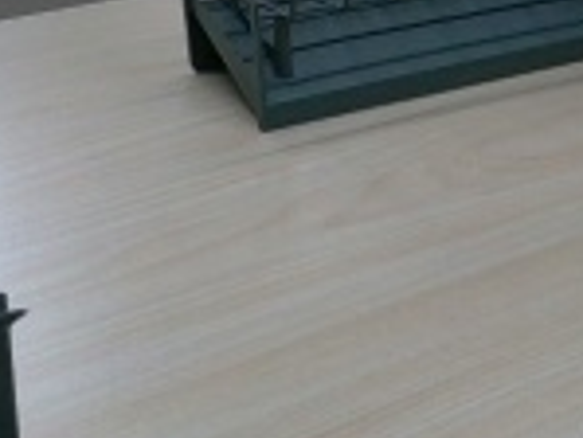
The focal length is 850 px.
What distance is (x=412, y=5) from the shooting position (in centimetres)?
52.7

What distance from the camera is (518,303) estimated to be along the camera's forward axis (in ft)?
0.982

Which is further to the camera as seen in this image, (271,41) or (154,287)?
(271,41)

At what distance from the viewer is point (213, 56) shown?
525mm

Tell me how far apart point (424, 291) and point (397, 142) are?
0.131 m

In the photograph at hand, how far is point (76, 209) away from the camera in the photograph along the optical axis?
1.212ft

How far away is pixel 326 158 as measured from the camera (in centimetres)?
40.9

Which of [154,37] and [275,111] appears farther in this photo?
[154,37]

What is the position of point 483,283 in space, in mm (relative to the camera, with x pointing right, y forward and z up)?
(69, 310, -24)

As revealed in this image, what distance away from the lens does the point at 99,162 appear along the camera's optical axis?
16.26 inches

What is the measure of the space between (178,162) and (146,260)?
9.2 cm

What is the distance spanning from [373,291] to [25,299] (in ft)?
0.418

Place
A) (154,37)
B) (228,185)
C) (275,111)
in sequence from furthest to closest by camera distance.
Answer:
1. (154,37)
2. (275,111)
3. (228,185)

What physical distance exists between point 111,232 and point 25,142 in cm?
11.5

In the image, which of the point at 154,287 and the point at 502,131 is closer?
the point at 154,287

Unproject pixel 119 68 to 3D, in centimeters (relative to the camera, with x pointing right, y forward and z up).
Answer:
(-10.8, 53.4, 9.3)

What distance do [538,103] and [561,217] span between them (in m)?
0.127

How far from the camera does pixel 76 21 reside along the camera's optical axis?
2.075 feet

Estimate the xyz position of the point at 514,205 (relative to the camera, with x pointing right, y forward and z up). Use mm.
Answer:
(93, 362, 5)

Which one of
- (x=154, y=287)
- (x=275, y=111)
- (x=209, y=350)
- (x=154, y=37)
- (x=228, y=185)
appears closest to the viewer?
(x=209, y=350)

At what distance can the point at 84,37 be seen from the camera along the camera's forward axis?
59.8 centimetres

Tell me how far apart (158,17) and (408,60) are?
23.9cm

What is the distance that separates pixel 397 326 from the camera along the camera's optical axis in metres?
0.288
